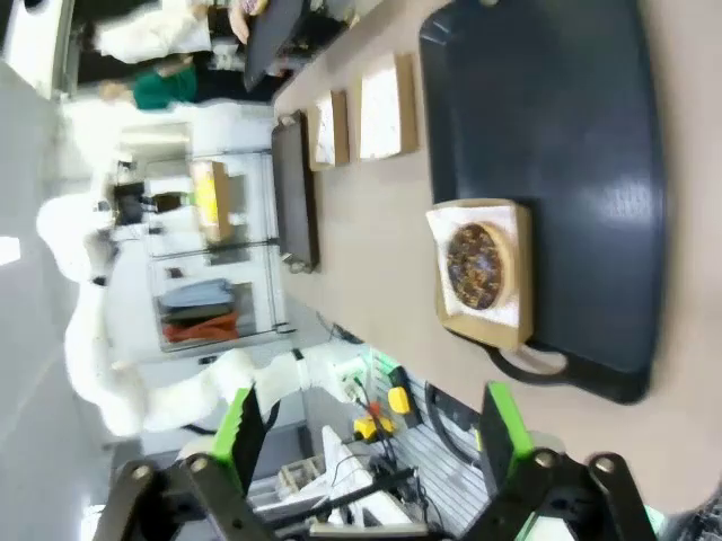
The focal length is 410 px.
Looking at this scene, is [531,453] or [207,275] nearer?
[531,453]

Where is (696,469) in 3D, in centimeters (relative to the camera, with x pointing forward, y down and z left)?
(23.1, 15.7, -27.3)

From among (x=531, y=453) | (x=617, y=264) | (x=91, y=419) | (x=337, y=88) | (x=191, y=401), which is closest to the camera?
(x=531, y=453)

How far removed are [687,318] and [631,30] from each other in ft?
0.744

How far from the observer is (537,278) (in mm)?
374

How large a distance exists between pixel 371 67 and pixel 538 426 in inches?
21.95

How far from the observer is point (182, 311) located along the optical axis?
12.853 ft

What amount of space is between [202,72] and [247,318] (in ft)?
8.782

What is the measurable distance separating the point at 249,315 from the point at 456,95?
4199 millimetres

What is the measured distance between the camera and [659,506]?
0.855 ft

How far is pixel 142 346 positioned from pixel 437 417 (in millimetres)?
3935

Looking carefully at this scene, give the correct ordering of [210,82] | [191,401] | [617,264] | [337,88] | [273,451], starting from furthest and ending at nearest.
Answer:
[273,451] → [210,82] → [191,401] → [337,88] → [617,264]

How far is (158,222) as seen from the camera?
3.812 metres

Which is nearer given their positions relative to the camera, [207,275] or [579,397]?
[579,397]

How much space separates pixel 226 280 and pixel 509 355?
4132 mm

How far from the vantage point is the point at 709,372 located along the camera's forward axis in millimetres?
227

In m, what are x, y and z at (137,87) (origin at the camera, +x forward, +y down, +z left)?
(2.199, -1.270, 1.514)

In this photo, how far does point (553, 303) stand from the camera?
1.185 ft

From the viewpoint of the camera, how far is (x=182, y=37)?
5.853 feet

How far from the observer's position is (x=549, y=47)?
30.4cm

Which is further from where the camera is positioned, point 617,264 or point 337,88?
point 337,88

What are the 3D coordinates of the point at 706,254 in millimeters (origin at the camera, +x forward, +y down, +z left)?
(222, -18, -245)

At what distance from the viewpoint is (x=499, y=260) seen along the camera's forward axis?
1.248 feet
